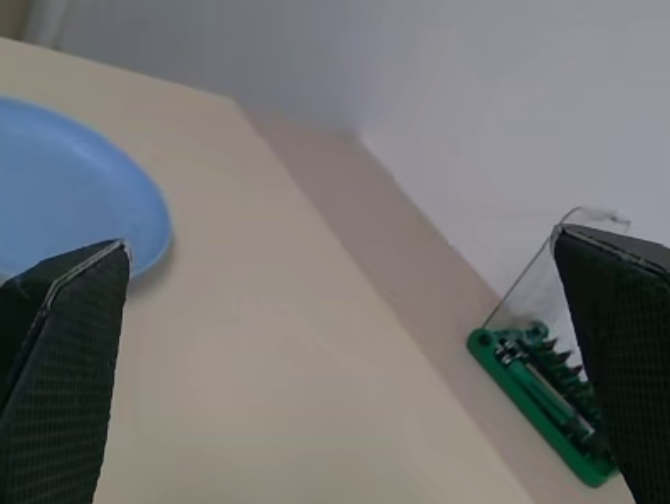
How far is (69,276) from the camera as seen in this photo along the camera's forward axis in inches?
2.99

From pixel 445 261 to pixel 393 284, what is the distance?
136 mm

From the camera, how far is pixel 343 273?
1.879 ft

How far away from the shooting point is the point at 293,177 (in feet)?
2.229

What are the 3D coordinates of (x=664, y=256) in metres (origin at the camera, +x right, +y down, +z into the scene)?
(0.039, 0.000, 0.083)

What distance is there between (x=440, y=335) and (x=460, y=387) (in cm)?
6.0

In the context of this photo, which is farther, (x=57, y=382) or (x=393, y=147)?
(x=393, y=147)

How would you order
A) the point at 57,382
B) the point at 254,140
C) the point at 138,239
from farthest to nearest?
the point at 254,140
the point at 138,239
the point at 57,382

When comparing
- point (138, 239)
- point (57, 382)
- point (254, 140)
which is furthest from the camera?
point (254, 140)

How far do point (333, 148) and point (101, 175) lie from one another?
0.395m

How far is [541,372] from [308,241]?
23.4 centimetres

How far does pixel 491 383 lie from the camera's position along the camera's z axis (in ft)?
1.874

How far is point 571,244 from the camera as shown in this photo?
0.099 metres

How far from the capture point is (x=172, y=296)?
0.419 meters

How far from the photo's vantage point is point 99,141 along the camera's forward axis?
1.542 ft

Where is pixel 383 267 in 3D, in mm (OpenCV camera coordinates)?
(45, 14, 626)

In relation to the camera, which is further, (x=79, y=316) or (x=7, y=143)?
(x=7, y=143)

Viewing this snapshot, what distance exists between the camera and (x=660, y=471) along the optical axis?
0.261ft

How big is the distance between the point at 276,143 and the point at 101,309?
653 mm

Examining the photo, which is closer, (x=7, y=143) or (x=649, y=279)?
(x=649, y=279)

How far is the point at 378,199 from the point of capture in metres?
0.763

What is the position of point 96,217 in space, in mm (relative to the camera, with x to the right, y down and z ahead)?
(-157, -23, 426)
